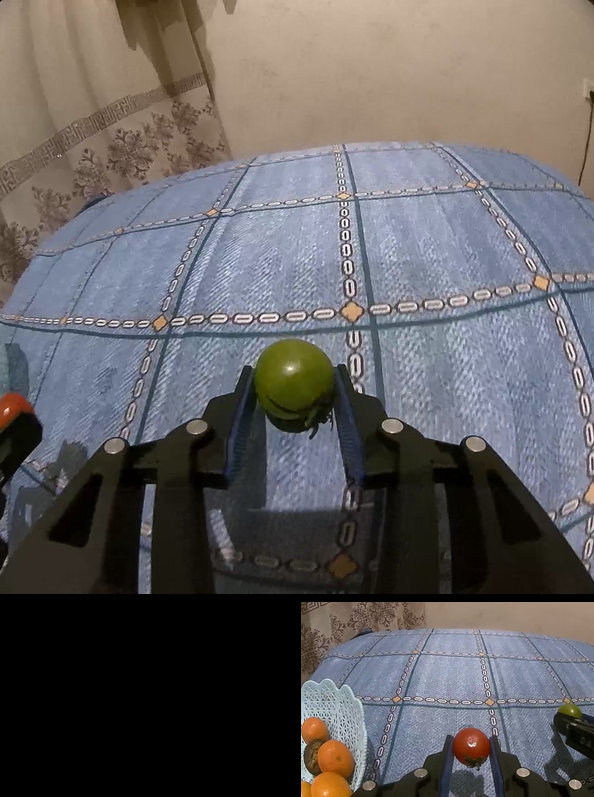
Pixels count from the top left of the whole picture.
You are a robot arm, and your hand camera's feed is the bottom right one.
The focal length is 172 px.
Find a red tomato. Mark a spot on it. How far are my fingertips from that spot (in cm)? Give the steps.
Where the fingertips would meet: pixel (470, 742), depth ≈ 13.1 cm
Red tomato: pixel (471, 746), depth ≈ 10.6 cm
Forward = object depth - fingertip depth = 10.6 - 13.1 = -2.5 cm
Right of the fingertips ≈ 0.1 cm
Down from the fingertips ≈ -0.4 cm
Total distance = sqrt(forward^2 + right^2 + down^2) = sqrt((-2.5)^2 + 0.1^2 + (-0.4)^2) = 2.5 cm
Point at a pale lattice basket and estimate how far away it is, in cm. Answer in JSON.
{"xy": [341, 705], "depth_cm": 15.8}
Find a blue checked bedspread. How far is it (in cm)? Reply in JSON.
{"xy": [444, 671], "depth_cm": 27.0}
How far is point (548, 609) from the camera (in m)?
0.91
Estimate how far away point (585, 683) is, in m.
0.27
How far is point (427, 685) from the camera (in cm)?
24.3
